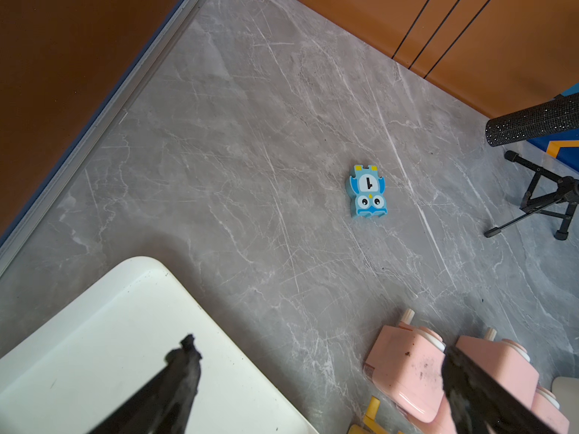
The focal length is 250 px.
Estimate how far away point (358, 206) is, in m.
0.340
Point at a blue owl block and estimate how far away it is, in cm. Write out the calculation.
Pixel: (364, 185)
Edge pixels: (364, 168), (368, 217)
Size in pixels = sqrt((368 - 364)**2 + (217 - 168)**2) = 49 px
Real size ~ 6.6 cm
Distance = focal length * real size / size in pixels = 250 * 6.6 / 49 = 33.7 cm
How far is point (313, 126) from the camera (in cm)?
37.1
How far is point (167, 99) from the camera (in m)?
0.320
